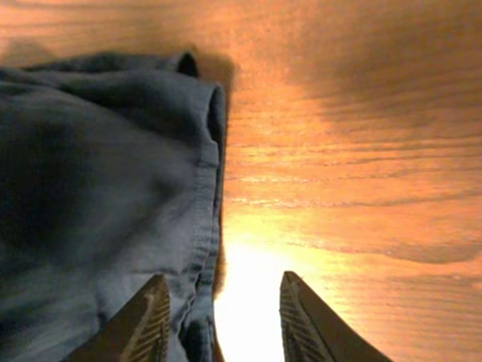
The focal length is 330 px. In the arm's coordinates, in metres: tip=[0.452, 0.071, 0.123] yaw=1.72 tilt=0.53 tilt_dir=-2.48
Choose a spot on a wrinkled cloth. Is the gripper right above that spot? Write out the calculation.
Wrinkled cloth: pixel (67, 147)
Going straight down, the gripper lands at: (277, 236)
Gap right in the image ≈ -0.167 m
Gap up in the image ≈ 0.066 m
Image right, in the arm's axes = (cos(yaw), sin(yaw)) = (cos(1.72), sin(1.72)) = (-0.149, 0.989)
Image up, in the arm's axes = (-sin(yaw), cos(yaw)) = (-0.989, -0.149)
Move = gap right · image right + gap up · image up = -0.167 · (-0.149, 0.989) + 0.066 · (-0.989, -0.149) = (-0.040, -0.175) m
Target = tip + move = (0.452, 0.071) + (-0.040, -0.175) = (0.412, -0.104) m
Length of the move = √((-0.040)² + (-0.175)²) = 0.180 m
Lined up (within 0.02 m)? 0.180 ≥ 0.02, so no
